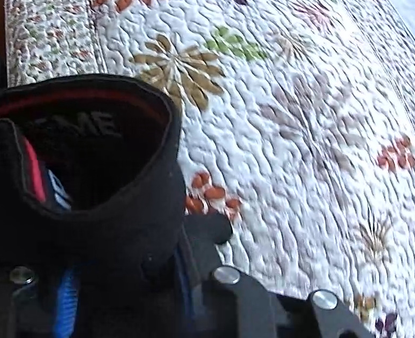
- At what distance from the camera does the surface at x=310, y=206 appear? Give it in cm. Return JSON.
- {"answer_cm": 43.2}
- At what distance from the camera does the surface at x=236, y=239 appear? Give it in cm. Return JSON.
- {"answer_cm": 40.9}
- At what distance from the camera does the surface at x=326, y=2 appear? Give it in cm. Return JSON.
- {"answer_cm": 56.0}
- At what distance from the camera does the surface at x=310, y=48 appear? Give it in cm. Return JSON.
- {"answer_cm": 51.4}
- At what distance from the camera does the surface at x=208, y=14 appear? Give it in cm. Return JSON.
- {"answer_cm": 50.7}
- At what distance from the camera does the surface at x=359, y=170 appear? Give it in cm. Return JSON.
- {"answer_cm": 45.7}
